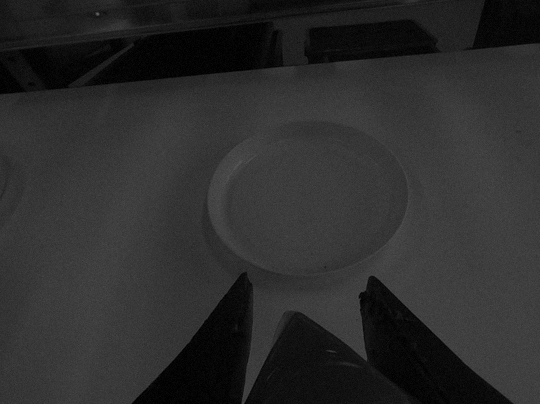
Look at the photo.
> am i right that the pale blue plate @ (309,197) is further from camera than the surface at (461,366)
Yes.
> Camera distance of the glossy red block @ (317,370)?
66 mm.
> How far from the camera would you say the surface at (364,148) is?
357 mm.
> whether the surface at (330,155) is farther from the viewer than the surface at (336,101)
No.
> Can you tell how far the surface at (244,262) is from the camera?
301 mm.
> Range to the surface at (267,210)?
329 mm.
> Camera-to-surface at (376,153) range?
348 mm.
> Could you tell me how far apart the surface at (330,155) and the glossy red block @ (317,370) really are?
316 mm.
